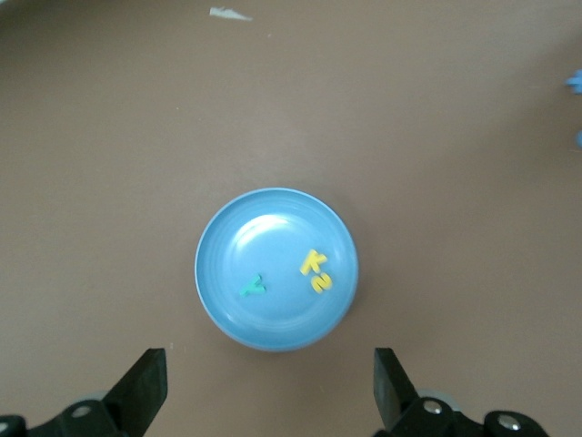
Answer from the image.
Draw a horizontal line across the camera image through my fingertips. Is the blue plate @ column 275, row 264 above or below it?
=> above
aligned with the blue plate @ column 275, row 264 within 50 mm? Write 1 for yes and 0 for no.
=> 1
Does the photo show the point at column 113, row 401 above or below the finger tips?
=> below
